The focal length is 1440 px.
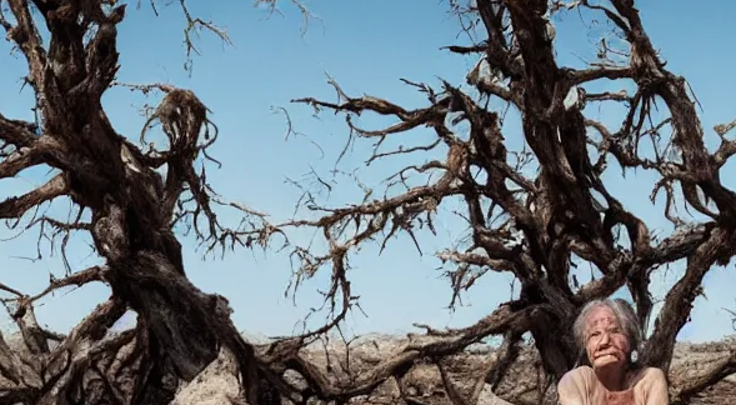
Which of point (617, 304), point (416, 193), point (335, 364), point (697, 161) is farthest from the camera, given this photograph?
point (335, 364)

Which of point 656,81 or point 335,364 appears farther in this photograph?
point 335,364

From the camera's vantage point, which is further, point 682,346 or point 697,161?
point 682,346

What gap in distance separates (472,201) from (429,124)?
0.74 meters

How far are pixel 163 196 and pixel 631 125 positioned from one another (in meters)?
3.64

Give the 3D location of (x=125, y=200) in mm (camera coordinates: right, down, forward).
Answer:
(-1783, -14, 10504)

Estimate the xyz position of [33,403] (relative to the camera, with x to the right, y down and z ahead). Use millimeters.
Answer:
(-2620, 1569, 11115)

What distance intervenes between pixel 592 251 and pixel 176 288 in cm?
316

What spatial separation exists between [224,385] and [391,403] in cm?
261

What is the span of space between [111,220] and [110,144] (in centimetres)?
61

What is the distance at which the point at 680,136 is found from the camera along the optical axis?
975cm

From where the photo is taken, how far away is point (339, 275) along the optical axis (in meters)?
12.1

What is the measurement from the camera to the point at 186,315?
1067cm

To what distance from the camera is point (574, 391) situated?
18.6ft

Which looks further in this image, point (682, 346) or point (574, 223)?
point (682, 346)

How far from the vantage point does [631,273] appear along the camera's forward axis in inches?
419

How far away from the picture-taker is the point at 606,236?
1104 centimetres

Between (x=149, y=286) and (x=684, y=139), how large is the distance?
4.03m

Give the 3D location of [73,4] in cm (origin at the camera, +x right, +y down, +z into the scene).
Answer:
(-193, -129, 935)

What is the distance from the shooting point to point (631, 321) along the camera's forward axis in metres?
5.83

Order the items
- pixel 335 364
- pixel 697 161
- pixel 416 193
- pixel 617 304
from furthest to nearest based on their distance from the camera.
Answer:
1. pixel 335 364
2. pixel 416 193
3. pixel 697 161
4. pixel 617 304

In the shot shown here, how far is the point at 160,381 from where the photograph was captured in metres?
11.1

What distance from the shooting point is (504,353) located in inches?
425
